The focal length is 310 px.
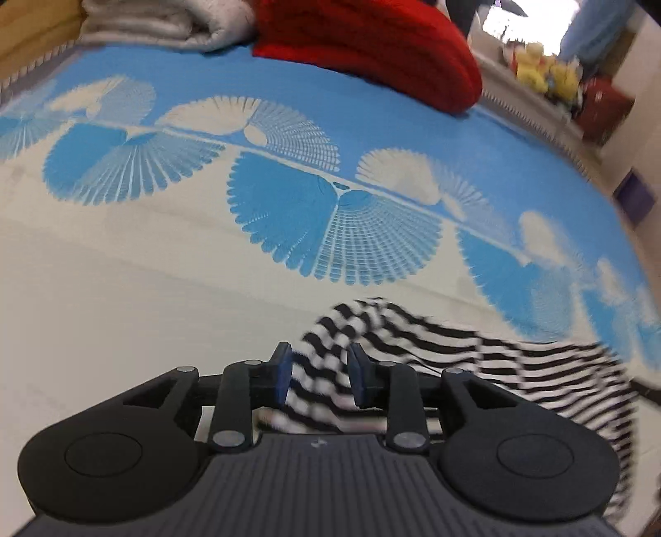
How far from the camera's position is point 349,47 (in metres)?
0.557

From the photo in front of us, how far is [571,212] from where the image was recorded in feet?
1.911

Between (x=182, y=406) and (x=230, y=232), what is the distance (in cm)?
22.3

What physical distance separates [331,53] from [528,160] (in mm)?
573

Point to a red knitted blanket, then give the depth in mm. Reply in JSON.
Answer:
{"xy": [363, 46], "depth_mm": 544}

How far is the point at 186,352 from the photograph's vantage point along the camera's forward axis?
208 mm

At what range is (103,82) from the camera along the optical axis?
38.0cm

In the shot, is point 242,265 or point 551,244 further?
point 551,244

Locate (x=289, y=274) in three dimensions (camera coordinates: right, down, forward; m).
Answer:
(-0.030, -0.002, 0.270)

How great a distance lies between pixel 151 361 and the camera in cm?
19.7

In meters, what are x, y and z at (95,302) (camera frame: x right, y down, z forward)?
(-0.189, 0.022, 0.203)

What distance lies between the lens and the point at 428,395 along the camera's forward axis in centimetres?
9.1

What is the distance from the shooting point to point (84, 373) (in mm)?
173

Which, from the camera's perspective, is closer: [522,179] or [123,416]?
[123,416]

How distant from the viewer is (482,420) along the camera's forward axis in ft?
0.202

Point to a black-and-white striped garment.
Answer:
[475, 355]

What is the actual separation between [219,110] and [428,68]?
489mm

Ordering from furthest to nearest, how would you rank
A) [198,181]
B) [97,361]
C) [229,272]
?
[198,181], [229,272], [97,361]

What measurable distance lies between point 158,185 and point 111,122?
18.3 centimetres
